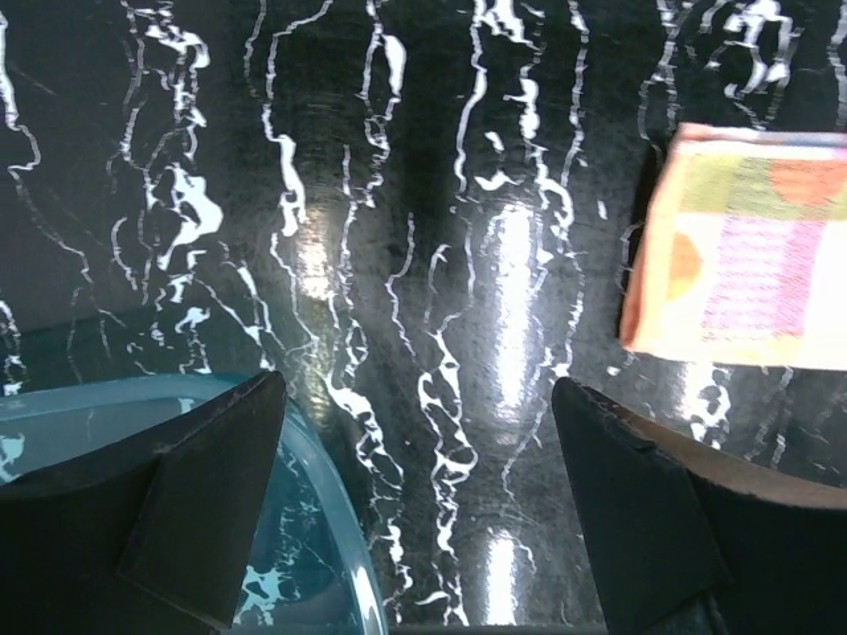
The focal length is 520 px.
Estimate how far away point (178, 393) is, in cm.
23.4
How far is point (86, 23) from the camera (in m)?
0.252
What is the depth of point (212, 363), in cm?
30.5
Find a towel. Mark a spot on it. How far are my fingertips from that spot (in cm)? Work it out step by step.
Where the fingertips would meet: at (418, 389), depth ~ 14.9 cm
Towel: at (739, 267), depth ~ 28.3 cm
Forward = object depth - fingertip depth = 28.3 - 14.9 = 13.4 cm
Right of the fingertips ~ 17.5 cm
Down from the fingertips ~ -4.9 cm
Total distance = sqrt(forward**2 + right**2 + down**2) = sqrt(13.4**2 + 17.5**2 + (-4.9)**2) = 22.6 cm
